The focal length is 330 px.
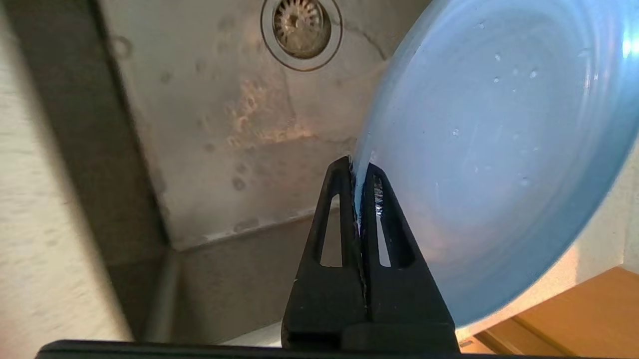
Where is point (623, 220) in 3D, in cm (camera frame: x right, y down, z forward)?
(41.2, 4.9, 43.2)

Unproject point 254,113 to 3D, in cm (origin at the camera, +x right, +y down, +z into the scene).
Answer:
(-9.1, -9.9, 46.5)

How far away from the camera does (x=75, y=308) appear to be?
0.715 feet

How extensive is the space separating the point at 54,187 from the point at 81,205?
0.019 meters

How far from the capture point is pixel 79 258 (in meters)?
0.213

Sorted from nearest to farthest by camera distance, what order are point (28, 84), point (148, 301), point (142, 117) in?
1. point (28, 84)
2. point (148, 301)
3. point (142, 117)

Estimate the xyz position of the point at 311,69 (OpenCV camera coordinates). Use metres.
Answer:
(-0.010, -0.169, 0.480)

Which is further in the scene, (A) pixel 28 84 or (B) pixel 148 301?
(B) pixel 148 301

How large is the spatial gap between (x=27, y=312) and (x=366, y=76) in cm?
46.7

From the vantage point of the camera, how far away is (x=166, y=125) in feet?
1.414

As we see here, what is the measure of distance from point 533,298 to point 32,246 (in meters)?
0.502

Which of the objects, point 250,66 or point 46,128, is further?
point 250,66

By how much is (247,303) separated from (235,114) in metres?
0.258

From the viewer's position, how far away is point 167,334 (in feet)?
0.946

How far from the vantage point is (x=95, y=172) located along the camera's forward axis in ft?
0.851

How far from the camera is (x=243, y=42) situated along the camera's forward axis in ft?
1.460

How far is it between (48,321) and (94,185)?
0.098 meters

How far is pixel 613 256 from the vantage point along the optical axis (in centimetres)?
44.3

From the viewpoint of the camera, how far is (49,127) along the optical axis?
20.5 centimetres

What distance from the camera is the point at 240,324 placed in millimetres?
299

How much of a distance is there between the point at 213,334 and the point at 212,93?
305mm

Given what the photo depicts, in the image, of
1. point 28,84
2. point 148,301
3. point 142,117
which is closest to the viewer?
point 28,84
